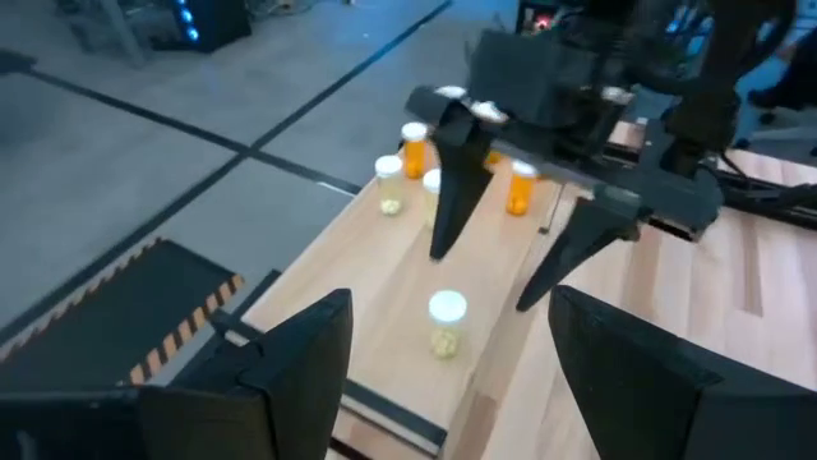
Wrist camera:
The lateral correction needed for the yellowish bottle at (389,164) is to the left.
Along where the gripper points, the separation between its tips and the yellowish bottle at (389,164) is 31.1 centimetres.
